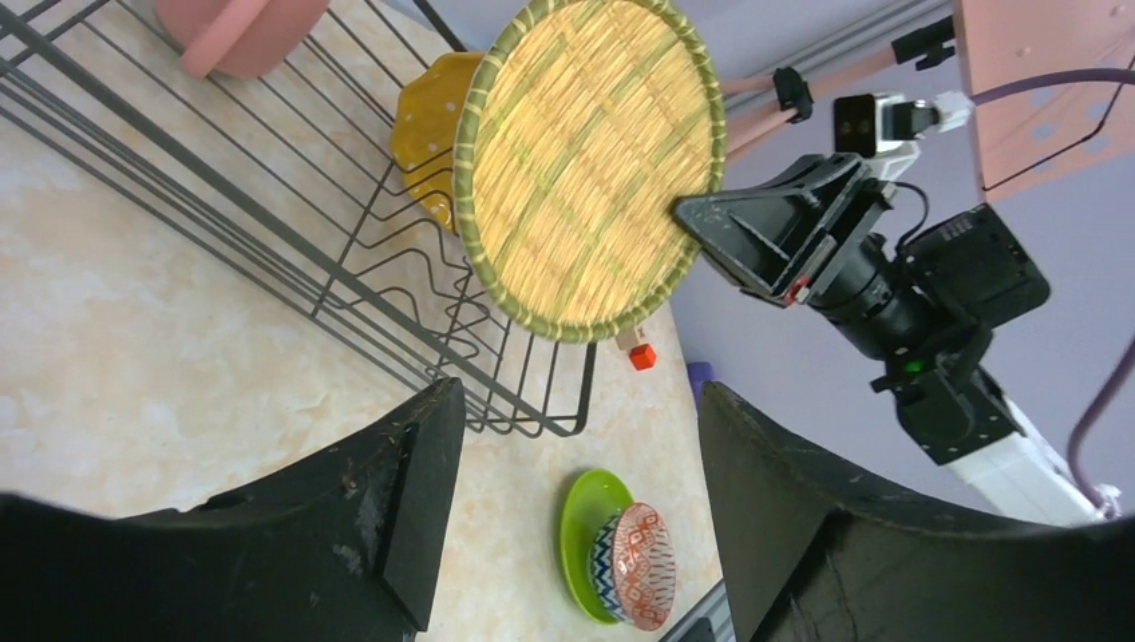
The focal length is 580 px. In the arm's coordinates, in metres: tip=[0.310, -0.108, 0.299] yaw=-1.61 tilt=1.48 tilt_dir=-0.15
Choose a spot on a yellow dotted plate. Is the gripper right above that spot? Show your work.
Yellow dotted plate: pixel (431, 99)
Going straight down, the gripper lands at: (145, 535)
Gap right in the picture: about 0.052 m
Gap up in the picture: about 0.325 m
Picture right, in the arm's axes = (cos(yaw), sin(yaw)) = (cos(-1.61), sin(-1.61)) = (-0.039, -0.999)
Picture up, in the arm's axes = (-sin(yaw), cos(yaw)) = (0.999, -0.039)
Move = gap right * picture right + gap up * picture up = 0.052 * (-0.039, -0.999) + 0.325 * (0.999, -0.039) = (0.323, -0.065) m
Target = tip + move = (0.310, -0.108) + (0.323, -0.065) = (0.633, -0.173) m
Length of the move = sqrt(0.323^2 + (-0.065)^2) = 0.329 m
Lined up (within 0.02 m)? 0.329 >= 0.02, so no
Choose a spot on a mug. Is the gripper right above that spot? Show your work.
Mug: pixel (238, 36)
Going straight down, the gripper lands at: (145, 535)
Gap right in the picture: about -0.076 m (as if seen from straight overhead; perspective puts the point's pixel right of the landing spot)
Gap up in the picture: about 0.254 m
Picture right, in the arm's axes = (cos(yaw), sin(yaw)) = (cos(-1.61), sin(-1.61)) = (-0.039, -0.999)
Picture up, in the arm's axes = (-sin(yaw), cos(yaw)) = (0.999, -0.039)
Move = gap right * picture right + gap up * picture up = -0.076 * (-0.039, -0.999) + 0.254 * (0.999, -0.039) = (0.257, 0.066) m
Target = tip + move = (0.310, -0.108) + (0.257, 0.066) = (0.567, -0.042) m
Length of the move = sqrt(0.257^2 + 0.066^2) = 0.265 m
Lined up (within 0.02 m)? 0.265 >= 0.02, so no
